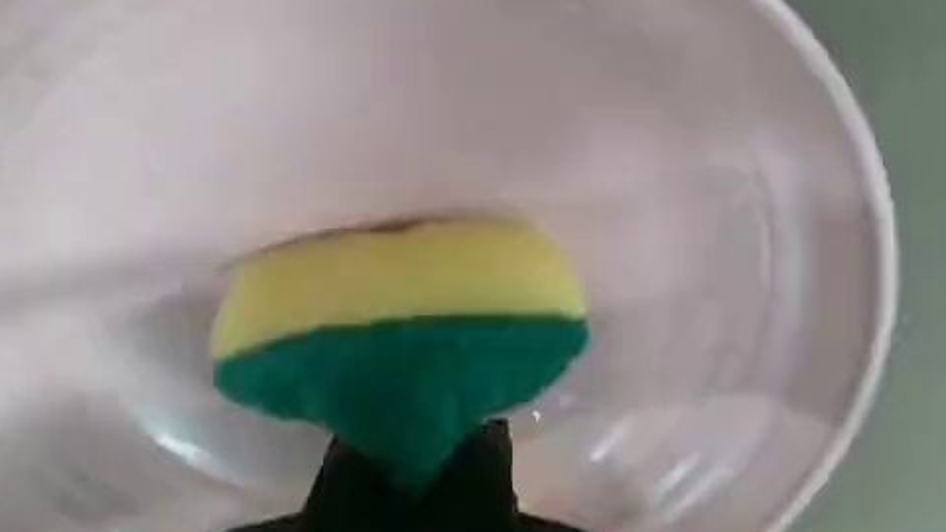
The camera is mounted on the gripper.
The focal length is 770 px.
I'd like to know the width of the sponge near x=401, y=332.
Measured across, the sponge near x=401, y=332 comes to 5.9 centimeters.
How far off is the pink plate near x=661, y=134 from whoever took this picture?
In camera coordinates, the pink plate near x=661, y=134 has a depth of 13.9 centimeters.
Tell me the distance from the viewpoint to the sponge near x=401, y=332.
The estimated depth of the sponge near x=401, y=332 from the camera is 13.8 centimeters.
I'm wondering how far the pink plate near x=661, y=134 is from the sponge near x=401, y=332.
Between the sponge near x=401, y=332 and the pink plate near x=661, y=134, the distance is 5.9 centimeters.
